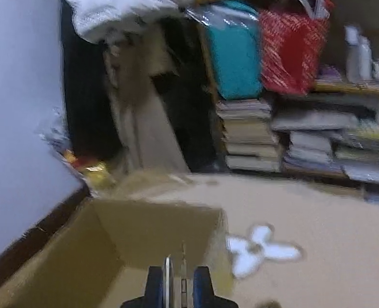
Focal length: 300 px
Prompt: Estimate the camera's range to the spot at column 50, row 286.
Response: Maybe 22.6 centimeters.

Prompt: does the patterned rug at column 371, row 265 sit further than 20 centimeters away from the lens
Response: yes

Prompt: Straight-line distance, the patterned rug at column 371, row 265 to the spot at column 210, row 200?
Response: Straight line: 25.8 centimeters.

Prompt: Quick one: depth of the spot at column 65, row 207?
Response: Maybe 122.0 centimeters.

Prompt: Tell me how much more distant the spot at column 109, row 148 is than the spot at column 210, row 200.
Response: 61.3 centimeters, approximately.

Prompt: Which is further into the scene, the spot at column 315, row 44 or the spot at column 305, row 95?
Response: That would be the spot at column 305, row 95.

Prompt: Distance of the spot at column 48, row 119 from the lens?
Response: It's 110.0 centimeters away.

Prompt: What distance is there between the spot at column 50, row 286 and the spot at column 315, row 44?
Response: About 85.9 centimeters.

